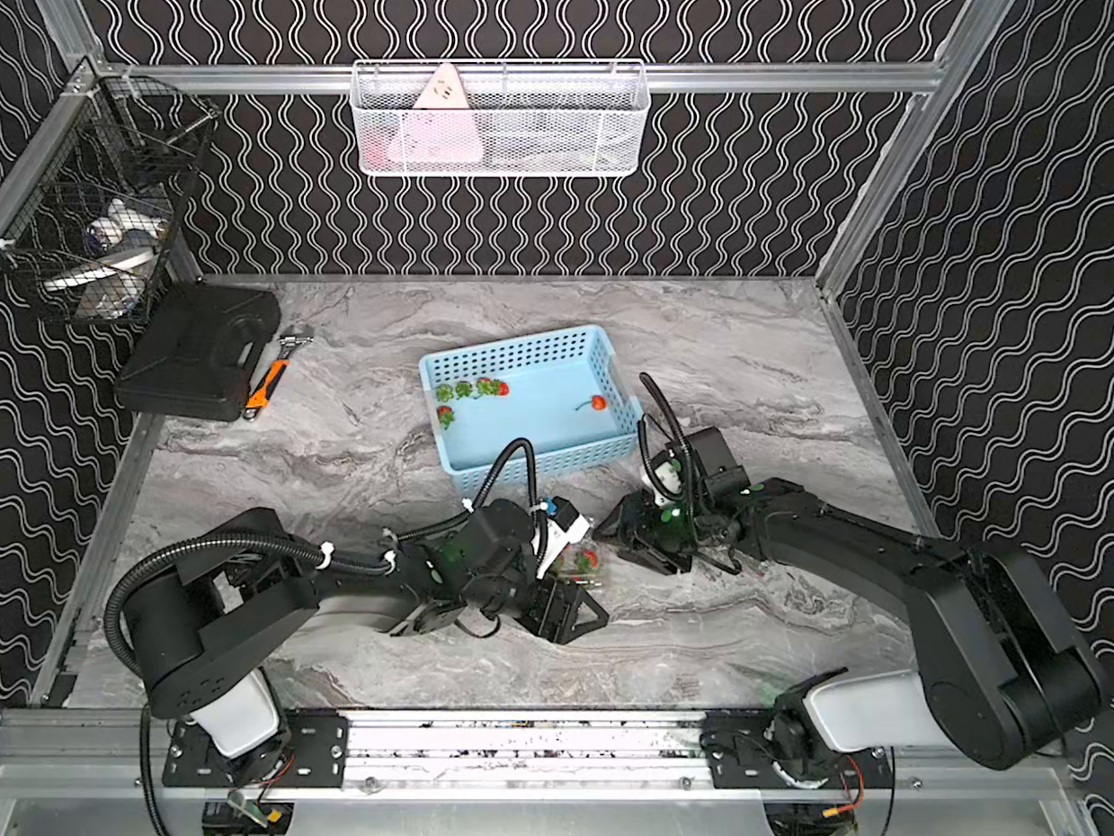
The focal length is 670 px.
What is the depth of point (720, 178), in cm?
111.0
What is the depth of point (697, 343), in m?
1.135
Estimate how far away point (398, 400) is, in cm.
106.7
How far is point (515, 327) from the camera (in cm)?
115.6
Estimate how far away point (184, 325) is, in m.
1.065
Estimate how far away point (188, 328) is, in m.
1.068
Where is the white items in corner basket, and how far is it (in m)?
(125, 242), 0.882 m
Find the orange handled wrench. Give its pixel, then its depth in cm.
(292, 337), 112.5 cm
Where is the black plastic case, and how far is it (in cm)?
(198, 351), 105.1 cm
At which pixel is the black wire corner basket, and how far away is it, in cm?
(107, 181), 102.0 cm
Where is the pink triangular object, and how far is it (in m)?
(441, 127), 0.875 m
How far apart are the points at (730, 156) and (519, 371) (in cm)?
48.3
